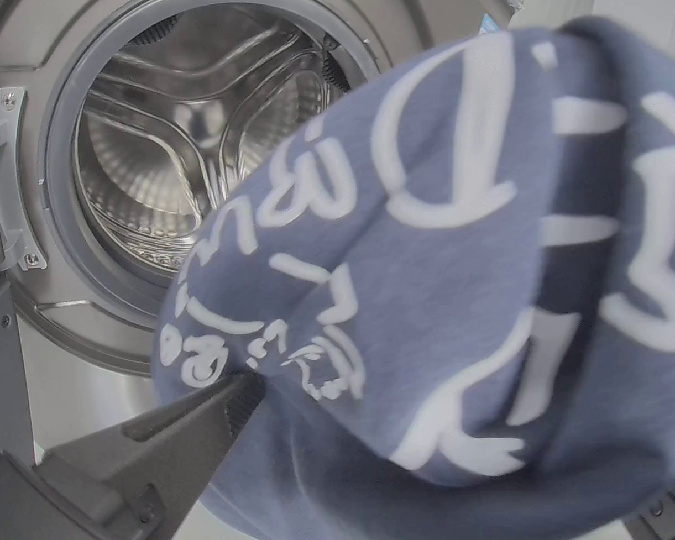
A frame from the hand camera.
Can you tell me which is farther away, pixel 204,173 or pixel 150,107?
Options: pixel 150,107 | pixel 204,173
pixel 204,173
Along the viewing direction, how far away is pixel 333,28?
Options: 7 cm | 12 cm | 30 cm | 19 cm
19 cm
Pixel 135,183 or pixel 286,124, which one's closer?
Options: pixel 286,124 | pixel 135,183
pixel 135,183
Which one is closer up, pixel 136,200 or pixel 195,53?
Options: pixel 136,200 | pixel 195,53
pixel 195,53
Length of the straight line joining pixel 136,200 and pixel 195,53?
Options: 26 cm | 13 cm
26 cm
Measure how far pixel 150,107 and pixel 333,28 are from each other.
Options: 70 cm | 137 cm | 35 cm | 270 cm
35 cm
